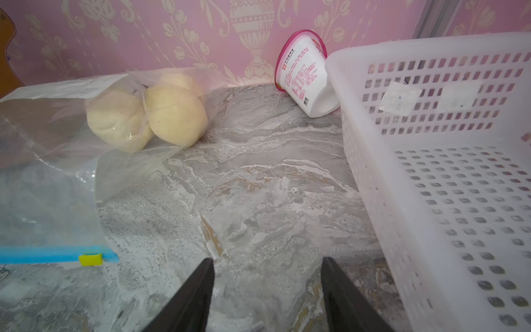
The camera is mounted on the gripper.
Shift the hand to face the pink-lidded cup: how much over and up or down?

right by 51 mm, then up by 71 mm

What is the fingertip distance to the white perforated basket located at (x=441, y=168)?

230 mm

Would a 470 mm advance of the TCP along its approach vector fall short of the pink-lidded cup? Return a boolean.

false

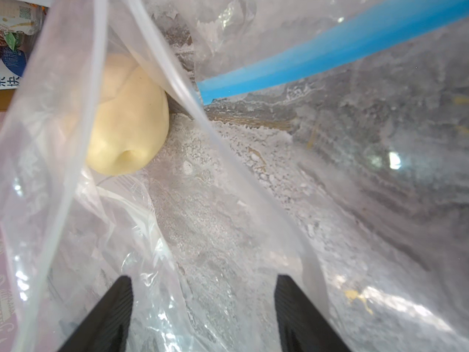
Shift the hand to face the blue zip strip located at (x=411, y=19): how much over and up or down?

right by 74 mm, then up by 87 mm

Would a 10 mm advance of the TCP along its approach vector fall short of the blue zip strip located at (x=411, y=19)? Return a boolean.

true

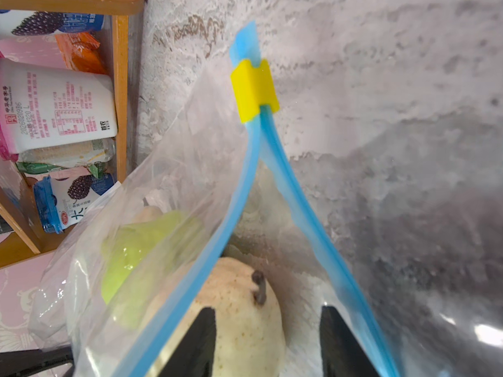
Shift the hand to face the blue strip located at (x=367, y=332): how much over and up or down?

right by 35 mm, then down by 3 mm

